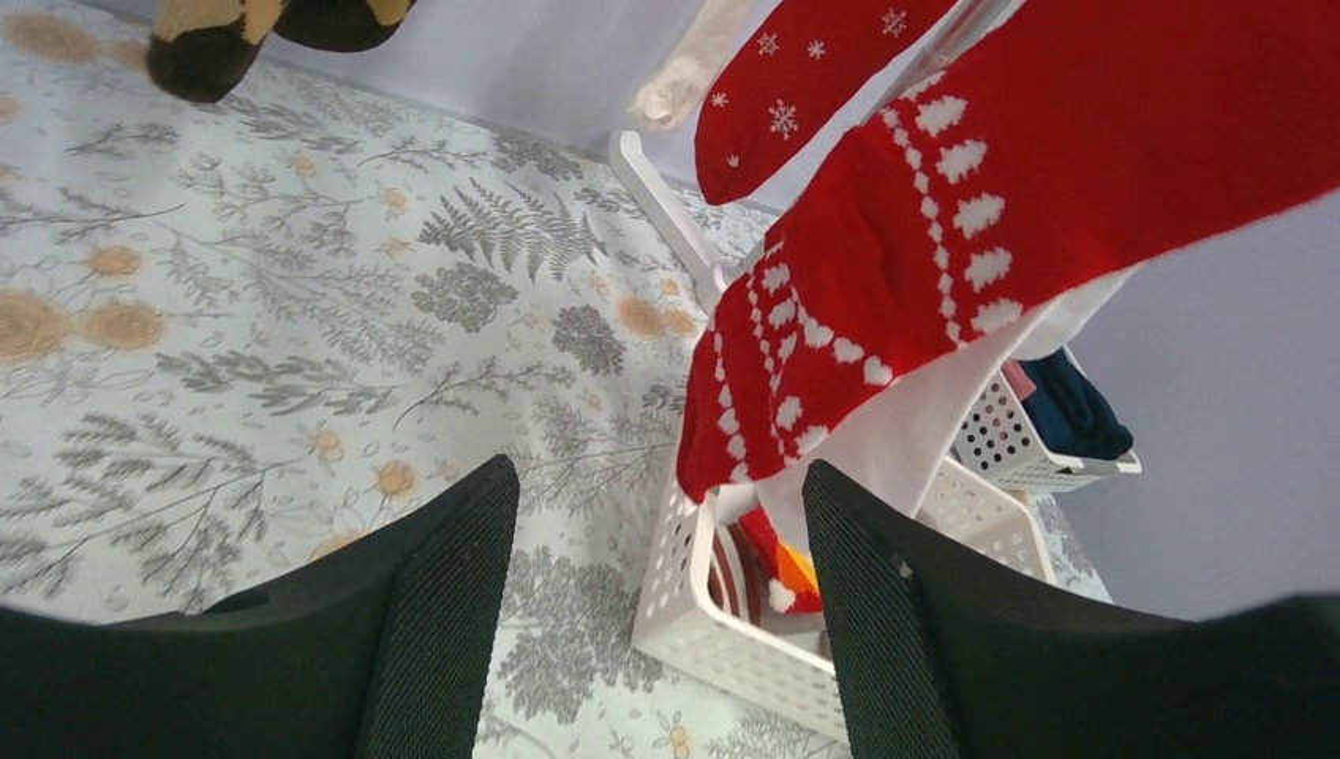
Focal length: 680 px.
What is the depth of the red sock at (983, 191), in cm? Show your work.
Real size ~ 6.8 cm
Edges: (929, 83), (1041, 304)
Size in the image = sqrt((1041 - 929)**2 + (304 - 83)**2) = 248 px
Depth = focal length * real size / size in the image = 680 * 6.8 / 248 = 18.6 cm
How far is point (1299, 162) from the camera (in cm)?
14.0
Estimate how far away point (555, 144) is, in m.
0.600
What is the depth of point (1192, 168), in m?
0.150
